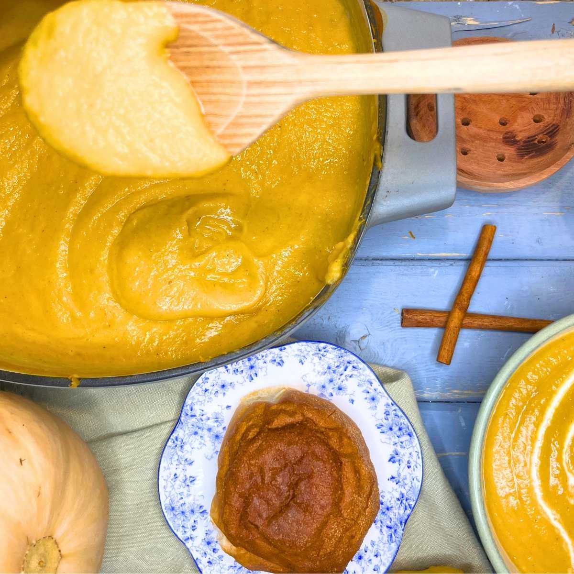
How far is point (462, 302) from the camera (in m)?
0.584
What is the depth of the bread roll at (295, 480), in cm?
55.3
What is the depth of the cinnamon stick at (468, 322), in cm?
58.5
